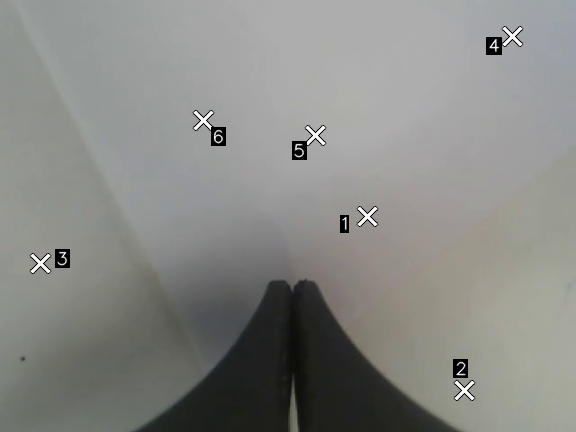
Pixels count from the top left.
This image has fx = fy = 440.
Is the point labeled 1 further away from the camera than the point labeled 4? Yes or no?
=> No.
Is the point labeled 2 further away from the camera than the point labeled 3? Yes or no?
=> Yes.
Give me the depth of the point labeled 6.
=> 0.129 meters.
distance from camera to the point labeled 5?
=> 0.146 meters.
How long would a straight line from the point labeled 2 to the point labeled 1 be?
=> 0.067 meters.
